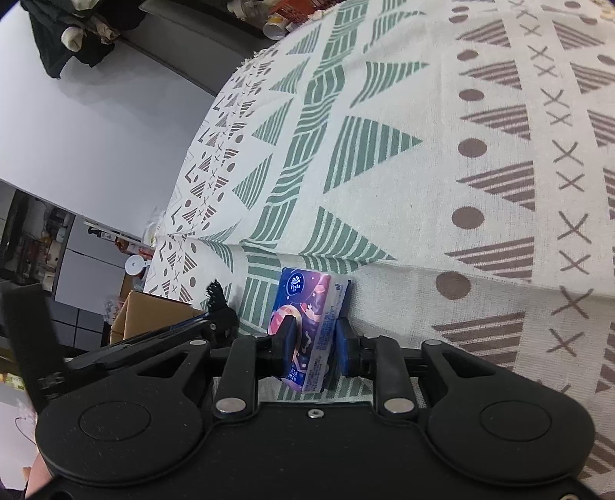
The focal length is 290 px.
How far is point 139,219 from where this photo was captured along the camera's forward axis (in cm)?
124.1

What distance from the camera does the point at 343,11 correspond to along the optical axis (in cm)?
31.0

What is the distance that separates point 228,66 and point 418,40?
1332 mm

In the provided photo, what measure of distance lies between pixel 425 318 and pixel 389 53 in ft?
0.761

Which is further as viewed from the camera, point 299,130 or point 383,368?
point 299,130

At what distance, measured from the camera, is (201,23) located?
1.644ft

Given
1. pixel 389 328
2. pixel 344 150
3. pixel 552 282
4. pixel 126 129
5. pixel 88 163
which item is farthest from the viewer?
pixel 126 129

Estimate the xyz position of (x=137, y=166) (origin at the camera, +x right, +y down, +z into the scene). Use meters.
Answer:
(-0.890, -0.438, 1.193)

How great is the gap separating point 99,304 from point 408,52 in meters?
2.786

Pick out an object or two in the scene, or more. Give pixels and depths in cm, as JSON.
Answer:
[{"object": "patterned cloth", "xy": [441, 162], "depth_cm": 15.5}]

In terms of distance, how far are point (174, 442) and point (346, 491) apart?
3.3cm

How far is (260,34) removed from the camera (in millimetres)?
573

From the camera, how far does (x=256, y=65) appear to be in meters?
0.435

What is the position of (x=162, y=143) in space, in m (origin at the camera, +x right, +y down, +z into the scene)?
(-0.797, -0.573, 1.265)

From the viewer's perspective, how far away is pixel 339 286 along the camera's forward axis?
14.8cm

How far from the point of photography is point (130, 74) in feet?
3.436

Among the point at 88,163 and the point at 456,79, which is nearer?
the point at 456,79

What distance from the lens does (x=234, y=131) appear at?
15.71 inches
